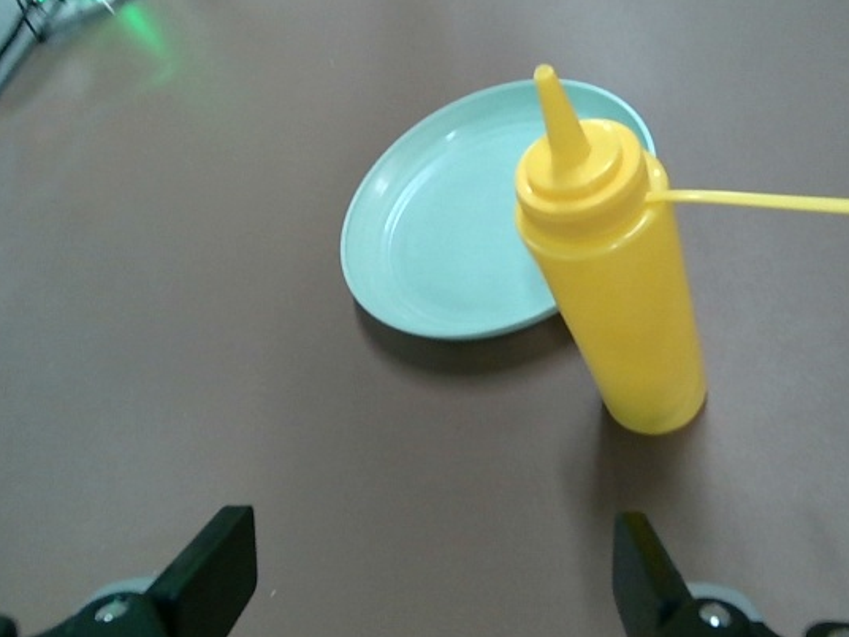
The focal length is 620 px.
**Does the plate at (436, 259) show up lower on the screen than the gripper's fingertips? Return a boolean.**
false

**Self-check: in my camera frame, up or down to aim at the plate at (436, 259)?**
up

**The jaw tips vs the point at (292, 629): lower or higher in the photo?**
higher

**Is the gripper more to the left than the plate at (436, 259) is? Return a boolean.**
false

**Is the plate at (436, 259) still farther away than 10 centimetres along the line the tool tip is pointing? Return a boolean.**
true

